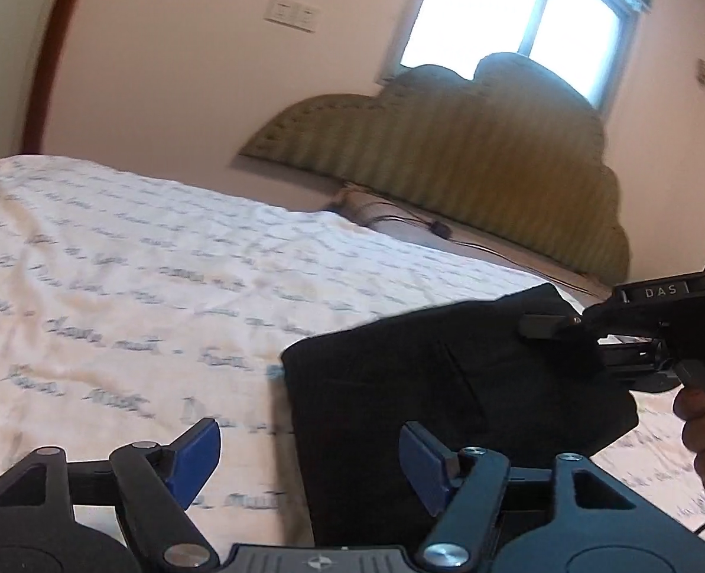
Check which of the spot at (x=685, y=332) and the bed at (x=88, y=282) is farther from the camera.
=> the bed at (x=88, y=282)
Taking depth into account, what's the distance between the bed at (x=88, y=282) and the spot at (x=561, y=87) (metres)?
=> 1.93 m
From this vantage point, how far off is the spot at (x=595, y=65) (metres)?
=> 1.72 m
